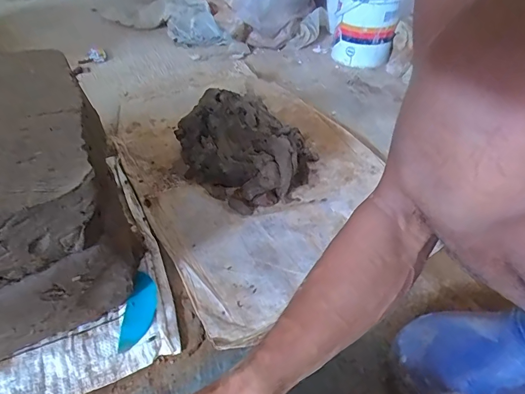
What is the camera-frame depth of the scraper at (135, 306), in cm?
50.8
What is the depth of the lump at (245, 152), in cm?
70.6
